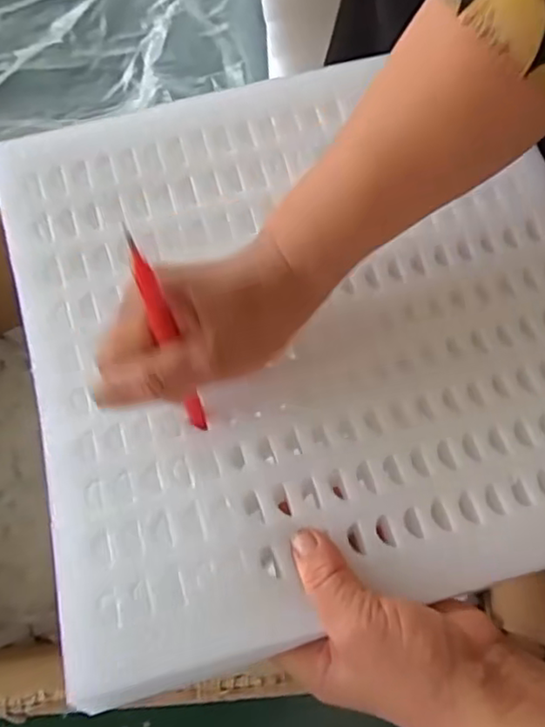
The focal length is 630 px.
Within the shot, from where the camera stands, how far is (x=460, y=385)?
34.6 cm

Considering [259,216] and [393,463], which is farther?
[259,216]

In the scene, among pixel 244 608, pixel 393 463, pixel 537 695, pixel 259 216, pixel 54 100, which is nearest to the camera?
pixel 537 695

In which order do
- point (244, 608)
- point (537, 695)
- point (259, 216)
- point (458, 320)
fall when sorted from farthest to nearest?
point (259, 216), point (458, 320), point (244, 608), point (537, 695)

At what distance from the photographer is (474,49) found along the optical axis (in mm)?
276

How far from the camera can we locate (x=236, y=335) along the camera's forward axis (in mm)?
306

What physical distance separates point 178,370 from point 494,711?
0.661 feet

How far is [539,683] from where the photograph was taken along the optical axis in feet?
0.85

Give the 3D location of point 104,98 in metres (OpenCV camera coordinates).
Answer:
(-0.214, -0.342, 0.874)

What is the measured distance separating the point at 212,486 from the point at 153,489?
0.099 feet

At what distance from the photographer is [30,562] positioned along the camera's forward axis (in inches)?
21.76

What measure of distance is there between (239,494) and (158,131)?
0.24 metres

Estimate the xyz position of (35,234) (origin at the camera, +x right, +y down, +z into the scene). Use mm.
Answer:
(-142, -77, 406)

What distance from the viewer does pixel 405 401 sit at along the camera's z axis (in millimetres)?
345

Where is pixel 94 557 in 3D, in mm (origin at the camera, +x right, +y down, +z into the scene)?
(-85, 94, 309)

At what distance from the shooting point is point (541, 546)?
30.1 centimetres

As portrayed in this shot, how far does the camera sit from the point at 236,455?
339 millimetres

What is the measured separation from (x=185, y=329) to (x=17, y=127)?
2.243 ft

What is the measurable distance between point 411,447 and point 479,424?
4.0 centimetres

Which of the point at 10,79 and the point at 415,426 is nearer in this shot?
the point at 415,426

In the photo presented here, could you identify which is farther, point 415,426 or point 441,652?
point 415,426

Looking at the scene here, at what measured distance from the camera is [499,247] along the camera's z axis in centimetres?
38.2

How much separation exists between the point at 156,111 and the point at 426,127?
209 mm
